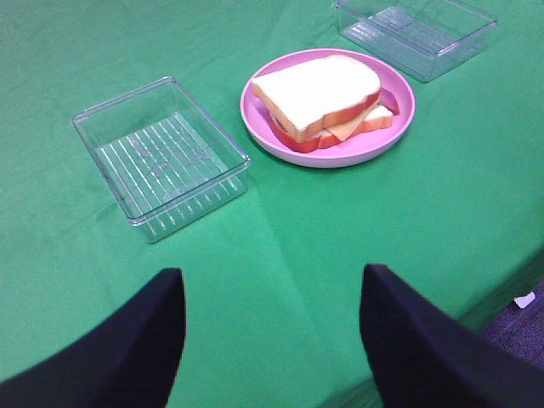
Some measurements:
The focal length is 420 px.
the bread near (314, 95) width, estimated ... 14 centimeters.
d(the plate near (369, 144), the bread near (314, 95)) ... 9 centimeters.
